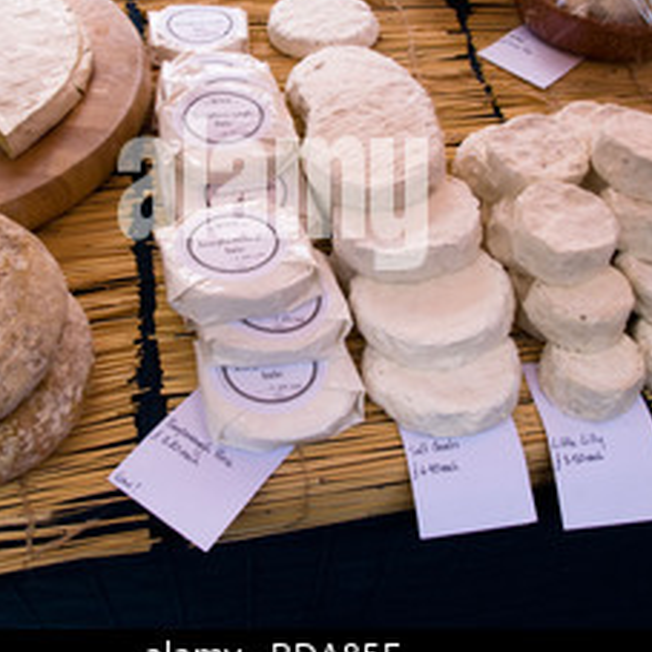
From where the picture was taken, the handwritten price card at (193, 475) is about 73.1 cm away.
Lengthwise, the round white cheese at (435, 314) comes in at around 10.7 cm.
